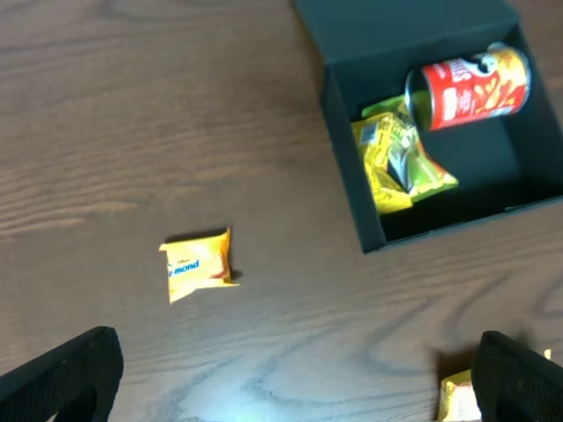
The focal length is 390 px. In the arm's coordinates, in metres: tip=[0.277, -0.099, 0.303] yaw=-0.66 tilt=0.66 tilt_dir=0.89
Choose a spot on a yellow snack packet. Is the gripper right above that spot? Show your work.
Yellow snack packet: pixel (198, 255)
Going straight down, the gripper lands at: (287, 305)
Offset right in the image ≈ -0.089 m
Offset up in the image ≈ 0.048 m
Image right, in the arm's axes = (cos(yaw), sin(yaw)) = (cos(-0.66), sin(-0.66)) = (0.790, -0.613)
Image up, in the arm's axes = (-sin(yaw), cos(yaw)) = (0.613, 0.790)
Move = offset right × image right + offset up × image up = -0.089 × (0.790, -0.613) + 0.048 × (0.613, 0.790) = (-0.041, 0.092) m
Target = tip + move = (0.277, -0.099) + (-0.041, 0.092) = (0.236, -0.007) m
Length of the move = √((-0.041)² + 0.092²) = 0.101 m
Lined up (within 0.02 m)? 0.101 ≥ 0.02, so no
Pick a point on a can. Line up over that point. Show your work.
Can: pixel (463, 90)
Going straight down, the gripper lands at: (287, 305)
Offset right in the image ≈ 0.166 m
Offset up in the image ≈ 0.207 m
Image right, in the arm's axes = (cos(yaw), sin(yaw)) = (cos(-0.66), sin(-0.66)) = (0.790, -0.613)
Image up, in the arm's axes = (-sin(yaw), cos(yaw)) = (0.613, 0.790)
Move = offset right × image right + offset up × image up = 0.166 × (0.790, -0.613) + 0.207 × (0.613, 0.790) = (0.258, 0.062) m
Target = tip + move = (0.277, -0.099) + (0.258, 0.062) = (0.535, -0.037) m
Length of the move = √(0.258² + 0.062²) = 0.265 m
Lined up before the move (within 0.02 m)? 0.265 ≥ 0.02, so no
